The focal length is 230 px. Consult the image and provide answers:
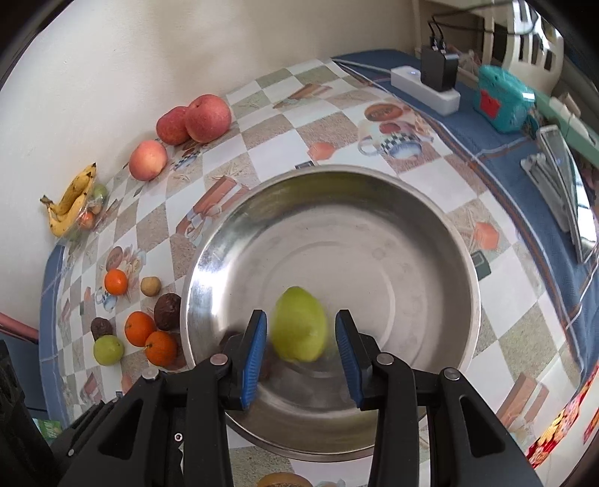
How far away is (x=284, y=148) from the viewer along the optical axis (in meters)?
0.260

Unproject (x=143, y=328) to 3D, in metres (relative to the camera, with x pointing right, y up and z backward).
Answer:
(-0.167, -0.077, -0.197)

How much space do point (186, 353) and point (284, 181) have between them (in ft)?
0.580

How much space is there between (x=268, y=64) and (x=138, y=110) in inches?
11.90

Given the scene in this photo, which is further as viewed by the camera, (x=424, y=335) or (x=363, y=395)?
(x=424, y=335)

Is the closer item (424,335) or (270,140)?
(424,335)

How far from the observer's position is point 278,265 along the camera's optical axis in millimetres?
212

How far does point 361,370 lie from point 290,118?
315mm

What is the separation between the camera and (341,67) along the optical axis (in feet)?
1.082

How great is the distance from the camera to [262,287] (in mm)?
207

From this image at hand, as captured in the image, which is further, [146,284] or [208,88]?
[208,88]

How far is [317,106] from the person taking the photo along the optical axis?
278 mm

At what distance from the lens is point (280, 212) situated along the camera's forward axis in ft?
0.728

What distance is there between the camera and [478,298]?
12.4cm

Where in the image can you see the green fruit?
(298,330)

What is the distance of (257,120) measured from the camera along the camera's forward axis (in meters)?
0.311

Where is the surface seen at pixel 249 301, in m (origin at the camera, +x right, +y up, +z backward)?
(-0.045, -0.040, -0.205)

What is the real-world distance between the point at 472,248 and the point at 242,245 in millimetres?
222
